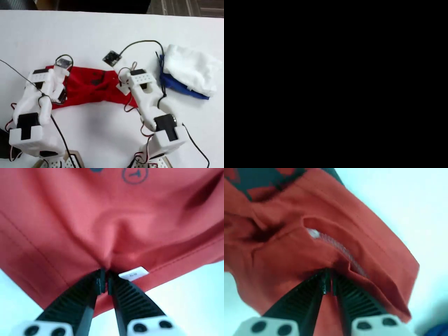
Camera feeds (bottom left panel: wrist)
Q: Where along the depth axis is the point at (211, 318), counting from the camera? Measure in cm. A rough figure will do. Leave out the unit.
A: 16
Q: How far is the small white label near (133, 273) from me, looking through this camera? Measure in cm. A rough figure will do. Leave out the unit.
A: 12
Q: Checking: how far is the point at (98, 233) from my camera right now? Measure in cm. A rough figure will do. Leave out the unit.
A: 12
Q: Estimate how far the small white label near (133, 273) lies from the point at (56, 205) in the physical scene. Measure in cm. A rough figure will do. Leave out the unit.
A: 7
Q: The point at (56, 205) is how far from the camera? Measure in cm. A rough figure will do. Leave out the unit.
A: 11
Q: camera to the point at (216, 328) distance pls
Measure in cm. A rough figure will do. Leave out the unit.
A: 16
